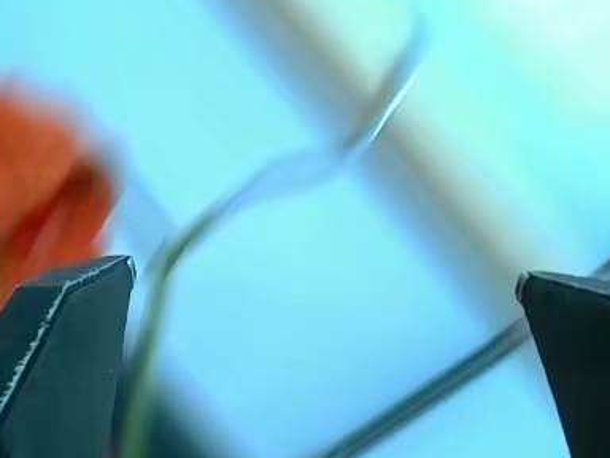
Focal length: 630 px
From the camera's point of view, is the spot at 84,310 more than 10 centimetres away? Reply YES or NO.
NO
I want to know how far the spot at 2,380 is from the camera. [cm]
approximately 6.4 centimetres
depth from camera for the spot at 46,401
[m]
approximately 0.068 metres
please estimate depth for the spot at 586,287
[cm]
approximately 9.1 centimetres
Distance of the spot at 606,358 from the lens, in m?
approximately 0.085 metres
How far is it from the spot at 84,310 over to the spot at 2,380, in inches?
approximately 0.7 inches
